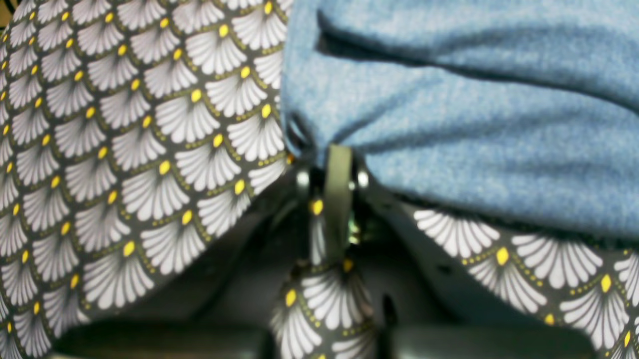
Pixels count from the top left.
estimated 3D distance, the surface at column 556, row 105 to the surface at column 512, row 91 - 1.7 cm.
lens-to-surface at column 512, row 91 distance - 11.2 cm.
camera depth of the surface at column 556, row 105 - 10.8 cm.
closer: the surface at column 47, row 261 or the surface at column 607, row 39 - The surface at column 607, row 39.
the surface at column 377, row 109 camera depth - 11.4 cm.
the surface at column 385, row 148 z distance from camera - 11.4 cm.
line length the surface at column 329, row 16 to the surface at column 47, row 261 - 17.9 cm.
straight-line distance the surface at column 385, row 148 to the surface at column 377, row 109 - 1.7 cm.
